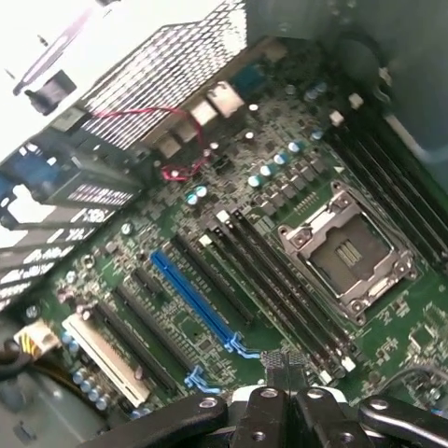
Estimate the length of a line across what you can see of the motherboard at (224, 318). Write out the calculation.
True size ≈ 31.9 cm
Edges: (107, 410), (420, 166)
Size in pixels = √((420 − 107)² + (410 − 166)²) = 397 px
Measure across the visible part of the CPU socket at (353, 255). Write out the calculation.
True size ≈ 8.5 cm
Edges: (315, 213), (387, 292)
Size in pixels = √((387 − 315)² + (292 − 213)²) = 107 px
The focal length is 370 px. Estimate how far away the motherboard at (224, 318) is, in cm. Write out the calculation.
Depth = focal length × true size / size in pixels = 370 × 31.9 / 397 = 29.7 cm
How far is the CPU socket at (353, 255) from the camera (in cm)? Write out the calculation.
Depth = focal length × true size / size in pixels = 370 × 8.5 / 107 = 29.4 cm
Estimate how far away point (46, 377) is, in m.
0.281
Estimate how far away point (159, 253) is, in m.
0.283
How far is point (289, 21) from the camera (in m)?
0.223
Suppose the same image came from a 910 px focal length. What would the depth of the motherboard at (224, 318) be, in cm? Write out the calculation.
Depth = focal length × true size / size in pixels = 910 × 31.9 / 397 = 73.1 cm
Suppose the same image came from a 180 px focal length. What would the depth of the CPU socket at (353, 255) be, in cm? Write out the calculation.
Depth = focal length × true size / size in pixels = 180 × 8.5 / 107 = 14.3 cm
